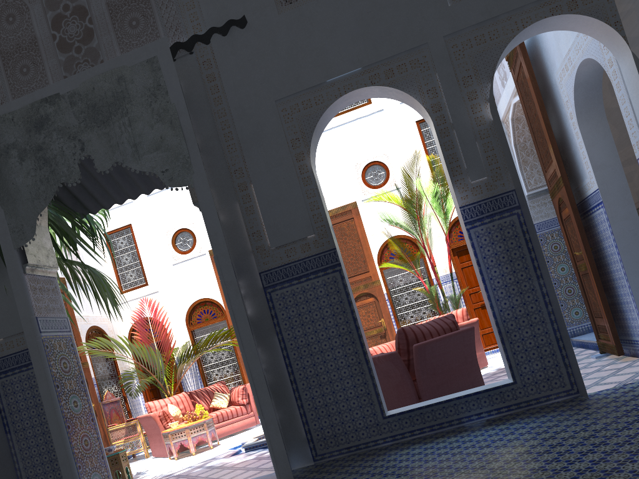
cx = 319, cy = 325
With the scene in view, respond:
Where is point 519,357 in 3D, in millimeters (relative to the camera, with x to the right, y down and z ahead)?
(1033, 165, 2822)

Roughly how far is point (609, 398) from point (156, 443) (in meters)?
5.18

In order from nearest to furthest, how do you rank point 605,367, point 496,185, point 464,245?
point 496,185, point 605,367, point 464,245

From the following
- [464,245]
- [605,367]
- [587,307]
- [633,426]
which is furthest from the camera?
[464,245]

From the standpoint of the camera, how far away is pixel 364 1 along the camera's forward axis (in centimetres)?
295

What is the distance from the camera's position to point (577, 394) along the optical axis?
2.77 metres

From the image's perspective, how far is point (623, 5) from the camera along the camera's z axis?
708 cm

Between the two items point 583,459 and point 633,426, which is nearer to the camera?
point 583,459

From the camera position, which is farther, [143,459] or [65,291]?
[143,459]

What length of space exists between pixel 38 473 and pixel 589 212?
13.4 feet

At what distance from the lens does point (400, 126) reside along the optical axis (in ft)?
24.6

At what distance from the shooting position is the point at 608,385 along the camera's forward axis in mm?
3230

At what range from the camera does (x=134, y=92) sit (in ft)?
9.46

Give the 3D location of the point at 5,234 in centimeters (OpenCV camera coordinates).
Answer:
(-174, -51, 303)

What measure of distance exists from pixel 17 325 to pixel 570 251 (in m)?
4.02

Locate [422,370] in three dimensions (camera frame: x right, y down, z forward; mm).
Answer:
(660, 287, 3491)

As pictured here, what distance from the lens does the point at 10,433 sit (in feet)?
11.0

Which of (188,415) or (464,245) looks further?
(464,245)

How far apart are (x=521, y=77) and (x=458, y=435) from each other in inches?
119

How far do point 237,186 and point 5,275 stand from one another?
156 cm

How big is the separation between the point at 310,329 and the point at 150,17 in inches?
80.4

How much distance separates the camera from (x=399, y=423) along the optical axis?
9.62ft

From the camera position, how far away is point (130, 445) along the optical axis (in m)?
7.01
